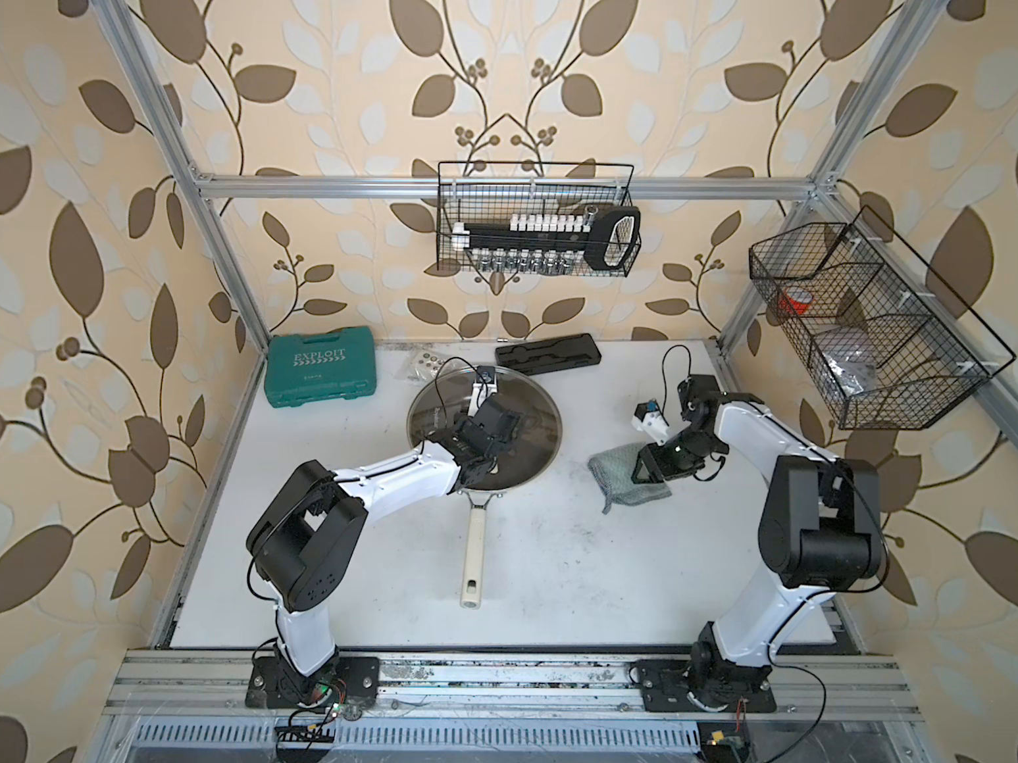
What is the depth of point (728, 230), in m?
1.020
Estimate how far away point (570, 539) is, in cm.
90.8
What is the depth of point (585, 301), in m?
1.172
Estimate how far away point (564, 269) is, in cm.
90.1
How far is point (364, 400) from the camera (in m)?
1.109
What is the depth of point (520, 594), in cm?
84.6
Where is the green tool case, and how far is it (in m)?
(340, 361), 1.125 m
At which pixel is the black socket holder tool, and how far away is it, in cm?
(603, 238), 85.1 cm
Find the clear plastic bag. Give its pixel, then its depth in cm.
(855, 370), 73.7 cm
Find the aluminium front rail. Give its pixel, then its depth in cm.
(151, 683), 76.5 cm
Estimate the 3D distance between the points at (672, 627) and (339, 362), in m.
0.853
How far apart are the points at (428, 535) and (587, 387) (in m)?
0.521
